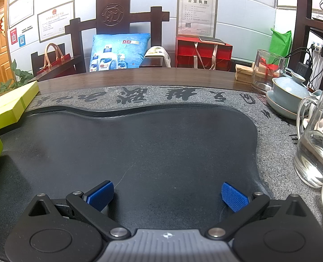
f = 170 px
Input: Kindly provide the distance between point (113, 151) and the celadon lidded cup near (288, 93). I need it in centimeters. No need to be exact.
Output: 29cm
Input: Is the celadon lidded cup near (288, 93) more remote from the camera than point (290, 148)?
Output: Yes
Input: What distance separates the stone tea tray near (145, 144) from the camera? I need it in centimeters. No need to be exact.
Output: 20cm
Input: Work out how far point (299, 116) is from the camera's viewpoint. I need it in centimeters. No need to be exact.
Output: 17cm
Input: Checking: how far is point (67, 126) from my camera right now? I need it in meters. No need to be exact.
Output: 0.24m
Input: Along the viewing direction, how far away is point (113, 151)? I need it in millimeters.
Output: 189mm
